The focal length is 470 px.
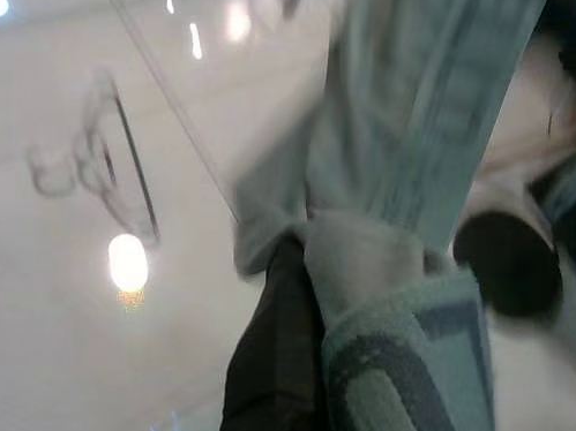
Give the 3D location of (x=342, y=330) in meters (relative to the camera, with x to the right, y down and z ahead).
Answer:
(0.008, 0.016, 0.068)

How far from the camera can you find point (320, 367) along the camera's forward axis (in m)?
0.07

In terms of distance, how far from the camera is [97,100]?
2.962 feet

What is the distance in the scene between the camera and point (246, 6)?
110.4 centimetres

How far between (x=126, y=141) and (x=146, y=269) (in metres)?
0.26

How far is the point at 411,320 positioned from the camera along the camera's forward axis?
0.07 meters

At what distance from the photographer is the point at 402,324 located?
0.215ft

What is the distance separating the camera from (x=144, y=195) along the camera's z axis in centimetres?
88.1

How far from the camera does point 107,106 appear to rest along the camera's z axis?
2.974ft

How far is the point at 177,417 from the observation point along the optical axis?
79.9cm

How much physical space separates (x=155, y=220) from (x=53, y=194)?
18.6cm

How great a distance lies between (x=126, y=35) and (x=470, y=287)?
41.08 inches

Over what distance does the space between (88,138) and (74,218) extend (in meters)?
0.16

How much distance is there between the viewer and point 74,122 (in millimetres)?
876

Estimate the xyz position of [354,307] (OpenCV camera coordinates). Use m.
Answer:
(0.010, 0.014, 0.070)

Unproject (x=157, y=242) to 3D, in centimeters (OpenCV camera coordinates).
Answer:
(-24.4, 5.0, 86.5)
